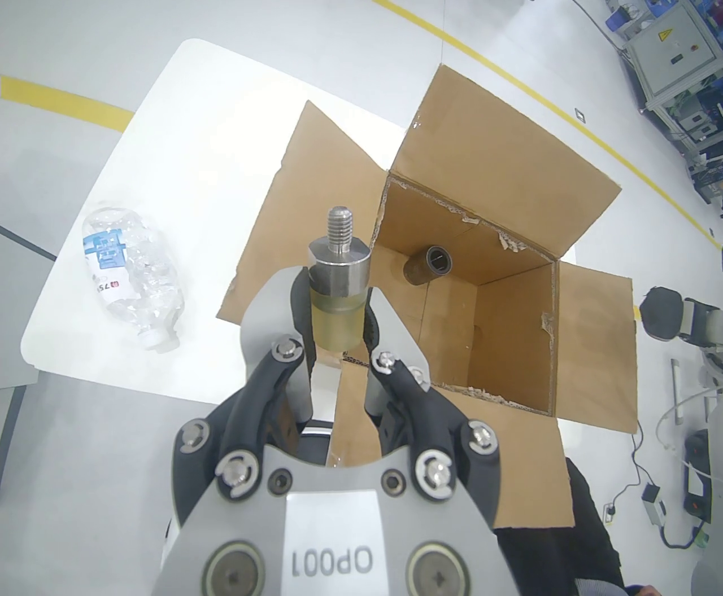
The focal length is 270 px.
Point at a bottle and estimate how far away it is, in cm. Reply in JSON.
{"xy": [132, 277], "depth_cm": 31.4}
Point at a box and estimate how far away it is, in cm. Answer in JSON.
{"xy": [509, 339], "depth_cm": 43.2}
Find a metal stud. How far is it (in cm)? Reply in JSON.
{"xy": [339, 265], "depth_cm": 11.4}
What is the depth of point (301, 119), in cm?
25.2
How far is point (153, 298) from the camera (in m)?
0.326
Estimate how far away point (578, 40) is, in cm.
252.2
